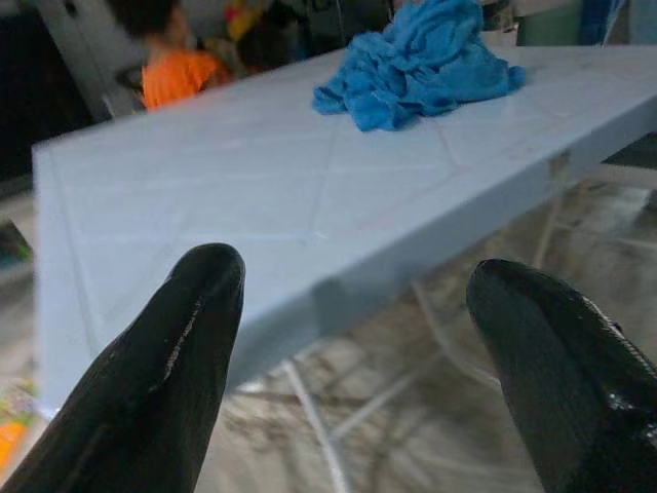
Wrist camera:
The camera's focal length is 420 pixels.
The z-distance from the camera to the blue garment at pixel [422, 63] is 48.2 cm.
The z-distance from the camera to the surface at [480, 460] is 85.8 cm.
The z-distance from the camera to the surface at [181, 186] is 43.2 cm.
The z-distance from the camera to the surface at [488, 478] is 82.8 cm.
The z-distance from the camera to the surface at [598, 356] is 6.3 cm.
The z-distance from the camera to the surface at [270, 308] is 22.8 cm.
